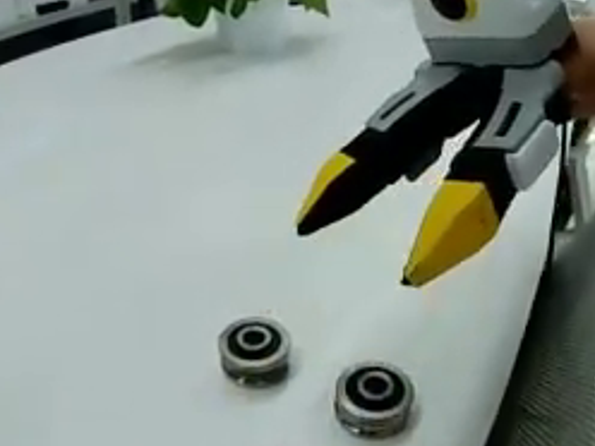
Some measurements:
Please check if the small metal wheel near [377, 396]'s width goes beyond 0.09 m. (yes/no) no
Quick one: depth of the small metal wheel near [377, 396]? ~0.259 m
